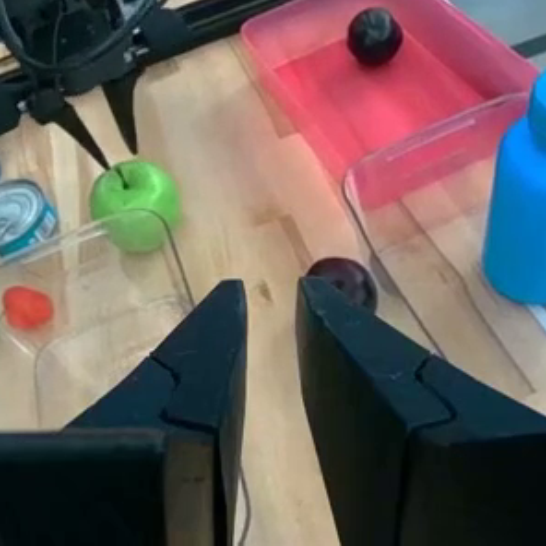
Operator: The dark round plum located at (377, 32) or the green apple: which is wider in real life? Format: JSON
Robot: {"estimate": "green apple"}
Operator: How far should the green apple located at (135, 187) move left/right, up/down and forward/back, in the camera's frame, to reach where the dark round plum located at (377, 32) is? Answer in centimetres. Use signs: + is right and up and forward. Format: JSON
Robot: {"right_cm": 23.4, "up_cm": 16.2, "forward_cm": 9.0}
